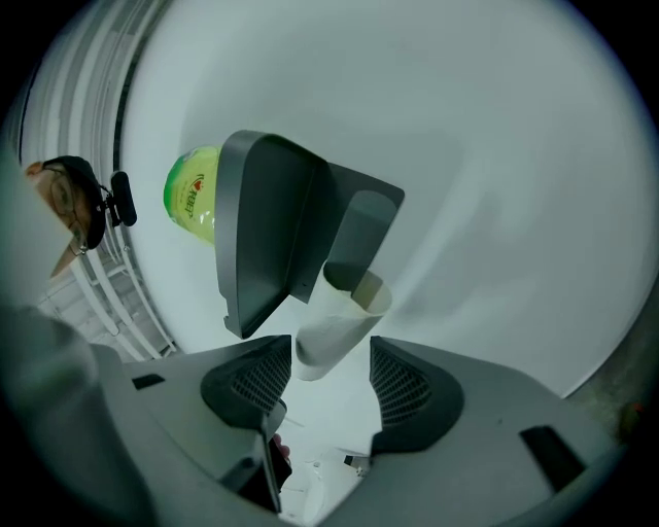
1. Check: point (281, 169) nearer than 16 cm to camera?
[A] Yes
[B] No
[A] Yes
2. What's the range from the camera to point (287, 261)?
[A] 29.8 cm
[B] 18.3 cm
[B] 18.3 cm
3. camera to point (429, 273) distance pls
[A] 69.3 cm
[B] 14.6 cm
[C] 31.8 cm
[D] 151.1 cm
[B] 14.6 cm
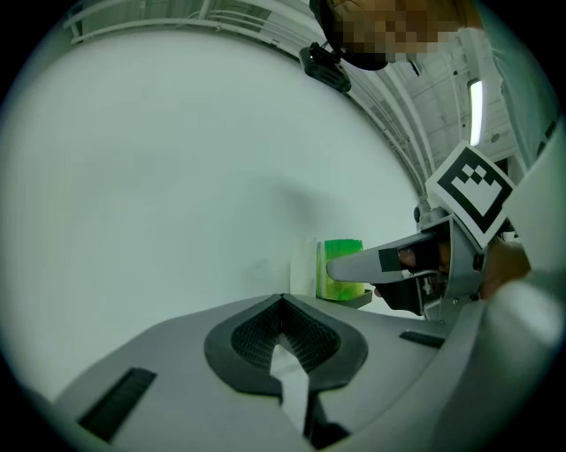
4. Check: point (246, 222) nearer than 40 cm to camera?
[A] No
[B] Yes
[B] Yes
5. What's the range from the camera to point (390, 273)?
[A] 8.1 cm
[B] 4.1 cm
[A] 8.1 cm
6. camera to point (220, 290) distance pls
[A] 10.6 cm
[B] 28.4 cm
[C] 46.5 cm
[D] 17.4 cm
[D] 17.4 cm
